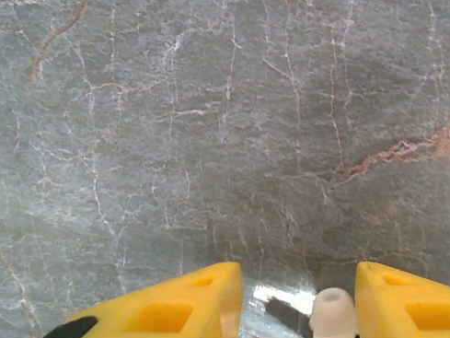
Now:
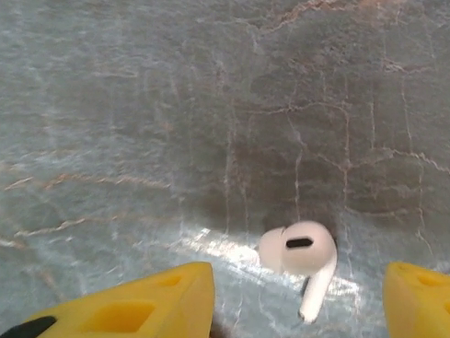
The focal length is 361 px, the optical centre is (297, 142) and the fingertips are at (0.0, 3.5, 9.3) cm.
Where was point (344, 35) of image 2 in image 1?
[418, 186]
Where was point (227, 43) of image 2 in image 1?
[296, 196]
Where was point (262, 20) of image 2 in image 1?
[331, 174]
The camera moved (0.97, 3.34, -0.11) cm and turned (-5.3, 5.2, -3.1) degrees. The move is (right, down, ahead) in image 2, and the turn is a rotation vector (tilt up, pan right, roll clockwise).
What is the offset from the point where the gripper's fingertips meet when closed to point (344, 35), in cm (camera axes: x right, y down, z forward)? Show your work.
Match in image 1: (418, 186)
Lens distortion: small
Corrected for the turn = (418, 186) rotated by (5.3, -5.2, 3.1) degrees = (380, 157)
Disparity in y = 157 − 35 = 122 px
Pixels from centre = 157 − 142 = 15 px
Depth = (focal length × move down − pixels from centre × move ahead) / disparity = (361 × 3.34 − 15 × (-0.11)) / 122 = (1205.74 − (-1.65)) / 122 = 1207.39 / 122 = 9.9 cm
Right of the camera = (x − centre x) × depth / focal length = (344 − 297) × 9.9 / 361 = 1.3 cm
Down from the camera = (y − centre y) × depth / focal length = (35 − 142) × 9.9 / 361 = -2.9 cm
From the fingertips = (right, down, depth) − fingertips = (1.3, -2.9, 9.9) − (0.0, 3.5, 9.3) = (1.3, -6.4, 0.6) cm
Between the fingers? no
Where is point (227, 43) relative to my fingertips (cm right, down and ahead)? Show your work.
Match in image 1: (296, 196)
Lens distortion: small
Corrected for the turn = (296, 196) rotated by (5.3, -5.2, 3.1) degrees = (261, 161)
Disparity in y = 161 − 43 = 118 px
Pixels from centre = 161 − 142 = 19 px
Depth = (focal length × move down − pixels from centre × move ahead) / disparity = (361 × 3.34 − 19 × (-0.11)) / 118 = (1205.74 − (-2.09)) / 118 = 1207.83 / 118 = 10.2 cm
Right of the camera = (x − centre x) × depth / focal length = (227 − 297) × 10.2 / 361 = -2.0 cm
Down from the camera = (y − centre y) × depth / focal length = (43 − 142) × 10.2 / 361 = -2.8 cm
From the fingertips = (right, down, depth) − fingertips = (-2.0, -2.8, 10.2) − (0.0, 3.5, 9.3) = (-2.0, -6.3, 0.9) cm
Between the fingers? no
